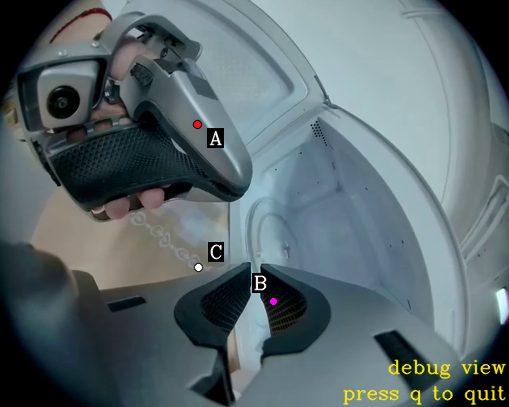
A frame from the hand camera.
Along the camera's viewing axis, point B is 67 millimeters out.
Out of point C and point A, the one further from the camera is point C.
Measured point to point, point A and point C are 169 millimeters apart.
